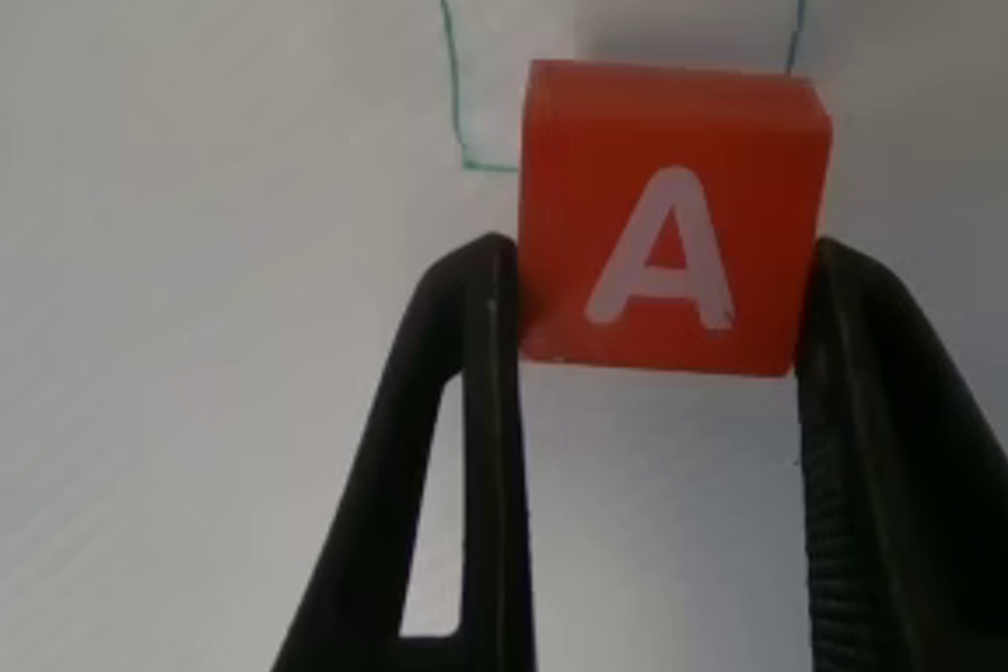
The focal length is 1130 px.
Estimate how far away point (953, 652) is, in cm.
7.6
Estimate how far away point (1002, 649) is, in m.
0.076
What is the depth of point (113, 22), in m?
0.147
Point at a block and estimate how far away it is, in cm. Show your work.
Location: (670, 152)
Edges: (520, 208), (814, 228)
Apparent size = sqrt((814 - 520)^2 + (228 - 208)^2) = 295 px
Real size: about 2.9 cm
Distance = focal length * real size / apparent size = 1130 * 2.9 / 295 = 11.1 cm
